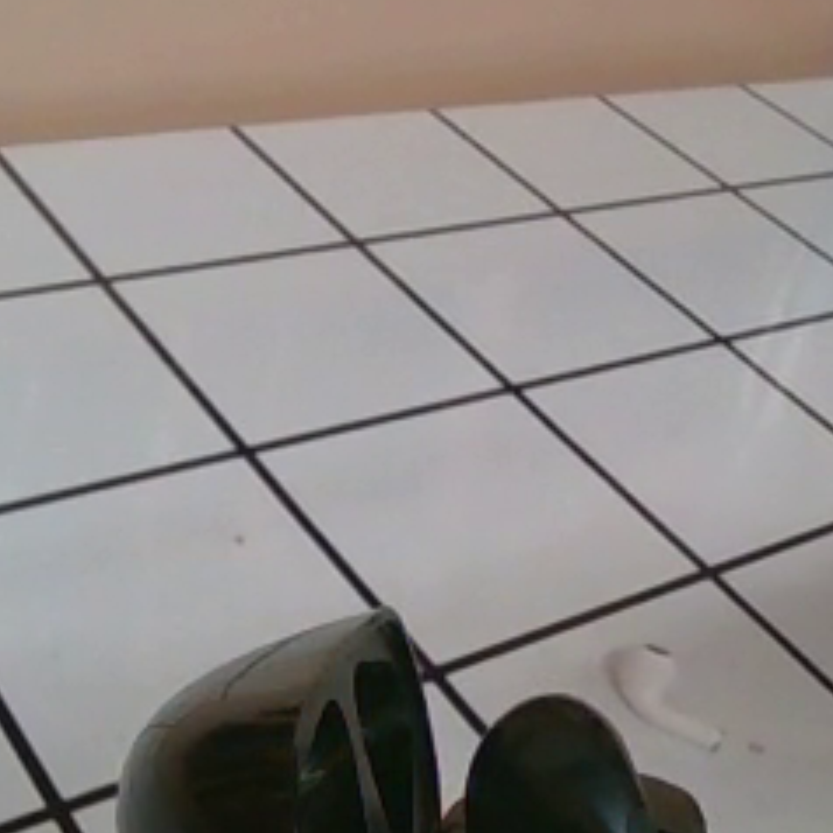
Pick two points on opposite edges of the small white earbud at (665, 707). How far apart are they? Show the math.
True span ≈ 3.0 cm
Endpoints: (627, 648), (690, 745)
Span in the image = sqrt((690 - 627)^2 + (745 - 648)^2) = 116 px
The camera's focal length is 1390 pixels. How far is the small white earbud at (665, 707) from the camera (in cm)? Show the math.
Distance = focal length * true span / span in the image = 1390 * 3.0 / 116 = 35.9 cm
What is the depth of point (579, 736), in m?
0.09
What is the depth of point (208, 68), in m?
0.56
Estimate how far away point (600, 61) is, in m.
0.69
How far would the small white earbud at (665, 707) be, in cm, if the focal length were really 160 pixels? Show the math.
Distance = focal length * true span / span in the image = 160 * 3.0 / 116 = 4.1 cm
